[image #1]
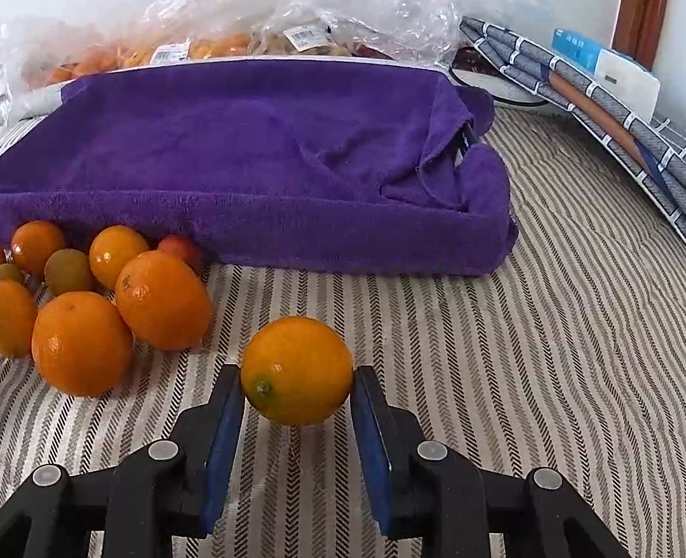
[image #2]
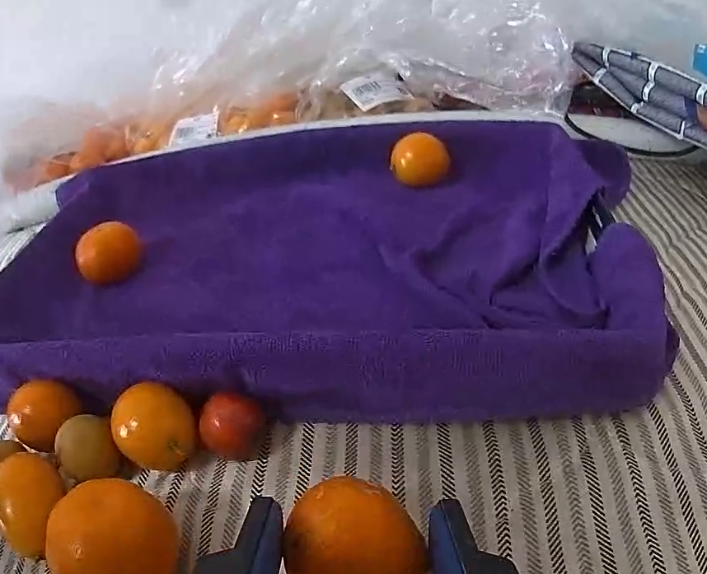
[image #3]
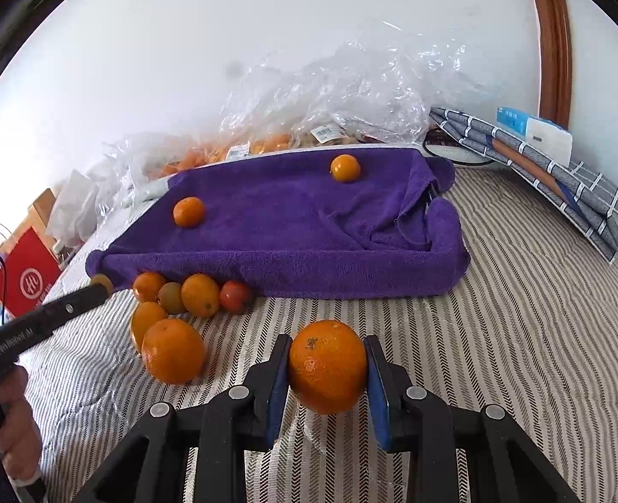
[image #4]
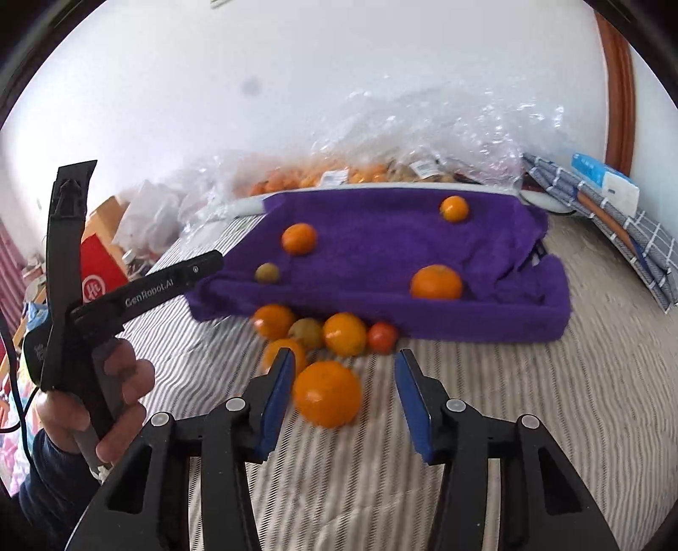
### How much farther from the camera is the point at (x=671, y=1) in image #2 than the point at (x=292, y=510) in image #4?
4.7 inches

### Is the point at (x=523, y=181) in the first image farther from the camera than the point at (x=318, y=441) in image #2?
yes

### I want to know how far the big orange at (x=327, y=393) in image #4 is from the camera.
5.5 inches

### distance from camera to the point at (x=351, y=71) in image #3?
14.2 inches

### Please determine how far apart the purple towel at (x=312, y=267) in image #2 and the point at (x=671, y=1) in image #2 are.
10.8 inches

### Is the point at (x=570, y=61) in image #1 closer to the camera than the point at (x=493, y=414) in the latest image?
no

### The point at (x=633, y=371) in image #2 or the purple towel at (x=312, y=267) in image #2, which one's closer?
the point at (x=633, y=371) in image #2

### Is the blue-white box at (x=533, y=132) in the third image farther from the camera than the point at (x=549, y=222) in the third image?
yes

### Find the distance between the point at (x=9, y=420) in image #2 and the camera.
6.8 inches

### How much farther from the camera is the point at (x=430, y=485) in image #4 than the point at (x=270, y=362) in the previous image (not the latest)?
0.8 inches

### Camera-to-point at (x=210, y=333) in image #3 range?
6.8 inches

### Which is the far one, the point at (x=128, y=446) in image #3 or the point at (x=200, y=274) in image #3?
the point at (x=200, y=274) in image #3

